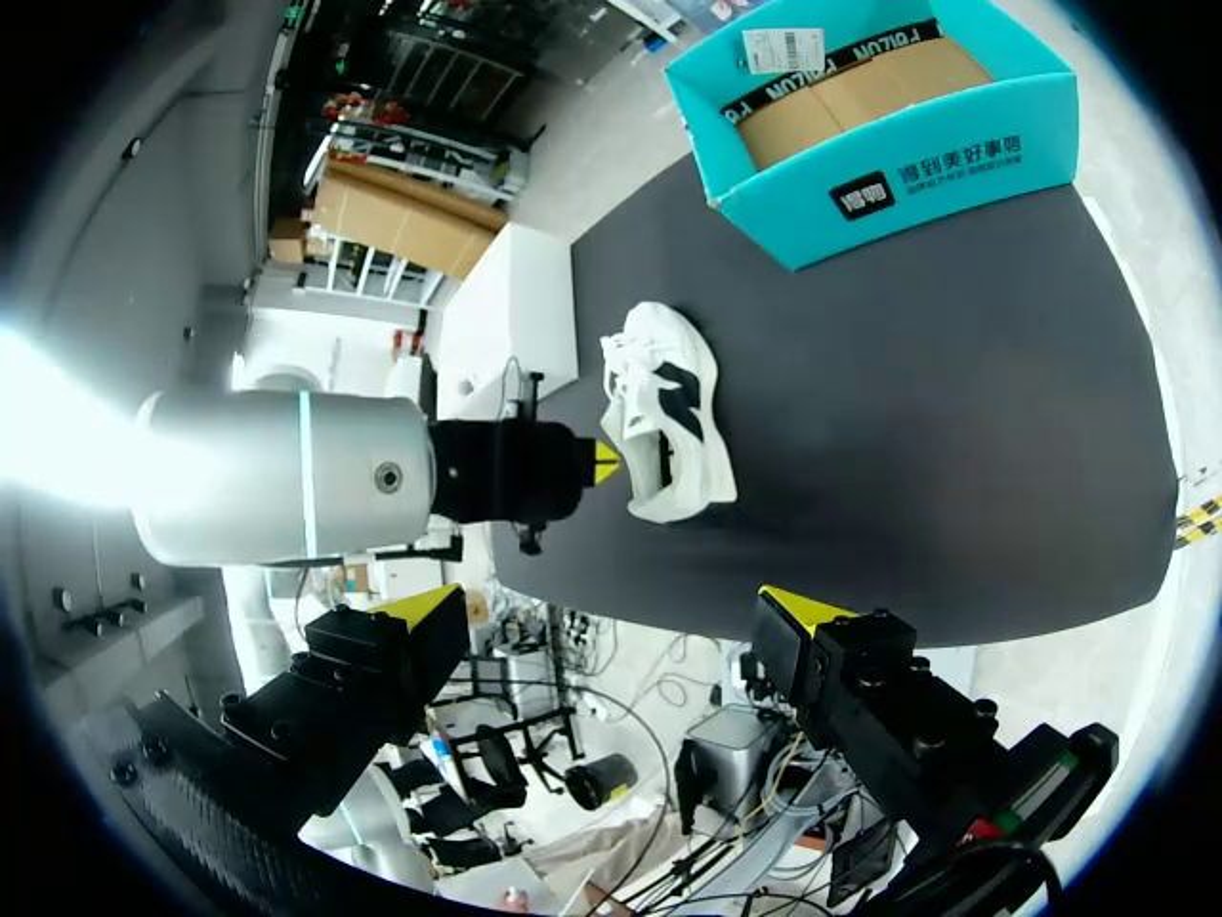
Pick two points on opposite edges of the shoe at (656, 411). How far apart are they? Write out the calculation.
Real size: about 13.1 cm
Opposite edges: (601, 420), (710, 403)
Apparent size = sqrt((710 - 601)^2 + (420 - 403)^2) = 110 px
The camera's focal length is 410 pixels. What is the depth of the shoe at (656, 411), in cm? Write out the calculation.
Depth = focal length * real size / apparent size = 410 * 13.1 / 110 = 48.8 cm
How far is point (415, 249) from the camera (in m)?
3.146
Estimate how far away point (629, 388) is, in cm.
45.9
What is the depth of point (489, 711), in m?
2.135
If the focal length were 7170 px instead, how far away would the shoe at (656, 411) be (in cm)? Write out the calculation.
Depth = focal length * real size / apparent size = 7170 * 13.1 / 110 = 853.9 cm
